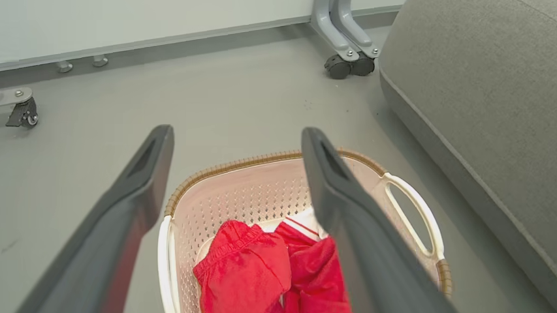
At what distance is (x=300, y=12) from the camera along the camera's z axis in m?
0.839

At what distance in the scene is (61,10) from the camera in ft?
1.915

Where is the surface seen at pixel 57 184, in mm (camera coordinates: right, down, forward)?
(-407, 56, 540)

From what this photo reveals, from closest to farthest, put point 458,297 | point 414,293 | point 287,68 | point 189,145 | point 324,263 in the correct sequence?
point 414,293 < point 324,263 < point 458,297 < point 189,145 < point 287,68

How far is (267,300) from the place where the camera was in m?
0.371

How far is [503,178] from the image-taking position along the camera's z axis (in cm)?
47.2

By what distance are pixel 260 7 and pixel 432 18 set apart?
0.420 metres

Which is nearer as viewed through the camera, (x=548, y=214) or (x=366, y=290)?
(x=366, y=290)

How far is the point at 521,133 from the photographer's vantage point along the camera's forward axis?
1.418 feet

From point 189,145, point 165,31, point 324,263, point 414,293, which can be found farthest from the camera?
point 165,31

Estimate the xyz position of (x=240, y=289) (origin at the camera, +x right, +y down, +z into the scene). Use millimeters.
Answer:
(-45, 154, 386)

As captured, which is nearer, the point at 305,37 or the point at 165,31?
the point at 165,31

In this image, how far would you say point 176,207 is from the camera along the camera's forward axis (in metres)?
0.385

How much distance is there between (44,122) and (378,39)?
0.898 meters

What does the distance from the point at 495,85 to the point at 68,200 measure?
683 millimetres

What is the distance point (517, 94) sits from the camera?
16.81 inches

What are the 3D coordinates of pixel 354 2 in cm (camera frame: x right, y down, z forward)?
(21.2, -42.9, 88.3)

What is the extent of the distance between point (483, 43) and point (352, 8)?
0.517 meters

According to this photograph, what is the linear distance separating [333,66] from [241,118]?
272mm

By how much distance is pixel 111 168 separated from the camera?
57.6 centimetres

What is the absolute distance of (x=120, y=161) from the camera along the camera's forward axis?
1.930 feet

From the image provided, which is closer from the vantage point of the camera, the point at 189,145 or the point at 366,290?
the point at 366,290

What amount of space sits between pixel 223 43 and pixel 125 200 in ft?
2.869
